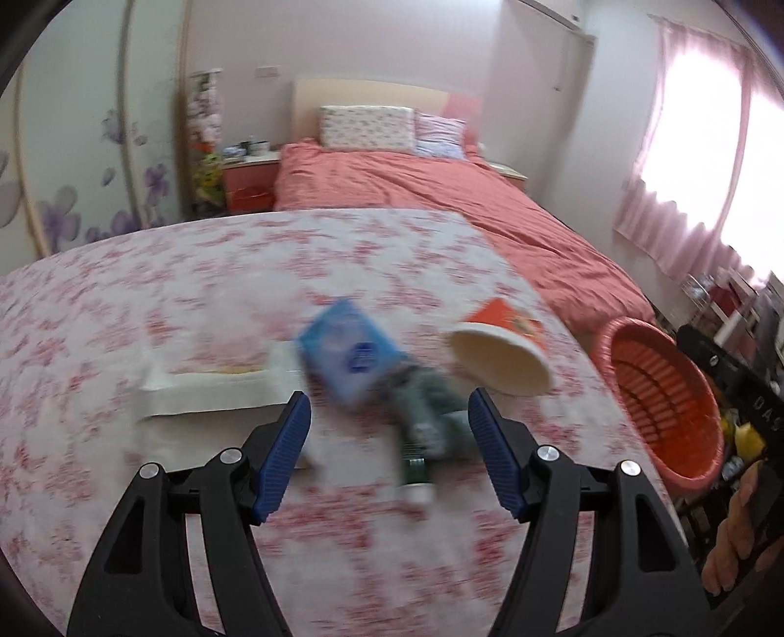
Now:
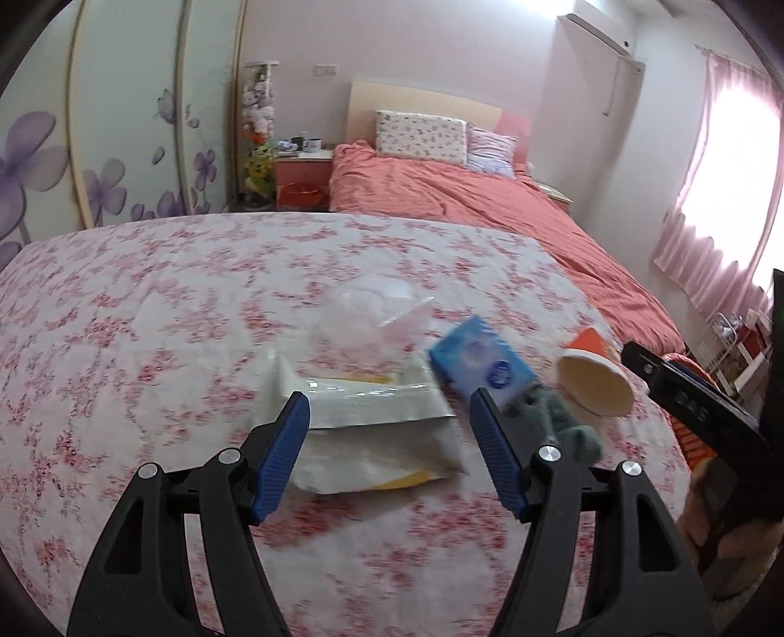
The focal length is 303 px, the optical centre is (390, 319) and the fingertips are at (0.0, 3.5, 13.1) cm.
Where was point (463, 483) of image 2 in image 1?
[323, 475]
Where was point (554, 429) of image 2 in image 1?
[433, 416]
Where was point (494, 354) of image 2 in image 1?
[357, 335]
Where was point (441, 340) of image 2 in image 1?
[312, 326]
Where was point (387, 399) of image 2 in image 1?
[224, 387]
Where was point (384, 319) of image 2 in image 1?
[266, 311]
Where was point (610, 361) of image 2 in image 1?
[512, 332]
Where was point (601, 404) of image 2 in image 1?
[514, 383]
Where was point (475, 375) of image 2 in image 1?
[336, 359]
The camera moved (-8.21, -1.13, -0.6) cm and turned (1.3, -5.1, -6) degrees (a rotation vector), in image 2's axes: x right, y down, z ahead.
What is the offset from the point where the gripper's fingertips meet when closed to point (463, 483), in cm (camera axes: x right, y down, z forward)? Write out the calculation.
Same point in image 1: (323, 475)
Lens distortion: too large to triangulate
Depth: about 16.9 cm
Right of the camera: about 4.7 cm
Down from the camera: about 10.4 cm
Offset = (right, down, depth) - fingertips = (4.7, 10.4, 16.9) - (0.0, 3.5, 13.1) = (4.7, 6.9, 3.8) cm
If I closed now, would that point be between the fingertips? no
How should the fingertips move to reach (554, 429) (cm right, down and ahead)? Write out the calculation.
Same point in image 1: (433, 416)
Lens distortion: too large to triangulate
Depth: about 18.4 cm
Right of the camera: about 11.8 cm
Down from the camera: about 7.9 cm
Offset = (right, down, depth) - fingertips = (11.8, 7.9, 18.4) - (0.0, 3.5, 13.1) = (11.8, 4.4, 5.3) cm
If I closed now, would that point be between the fingertips? no
